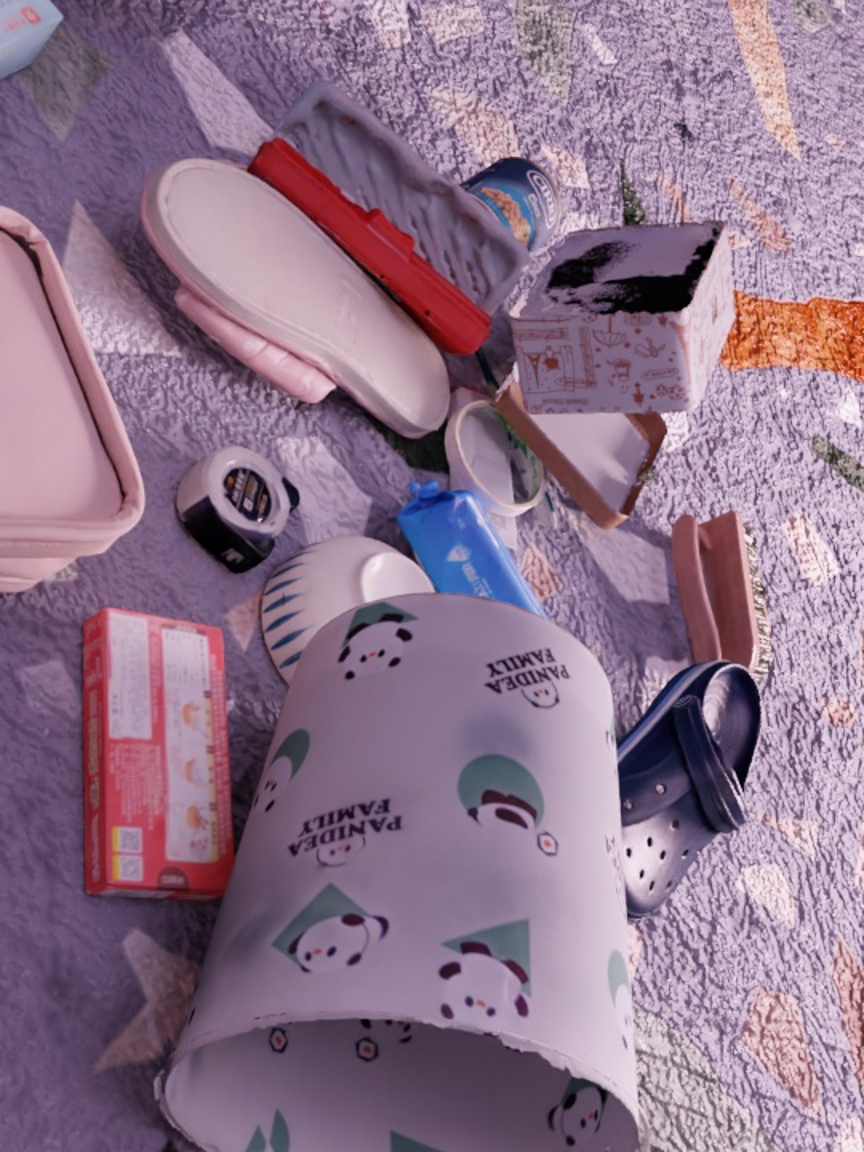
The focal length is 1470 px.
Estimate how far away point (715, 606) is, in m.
1.117
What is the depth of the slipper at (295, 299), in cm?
96.5
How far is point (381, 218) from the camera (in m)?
0.979
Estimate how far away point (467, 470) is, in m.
1.043
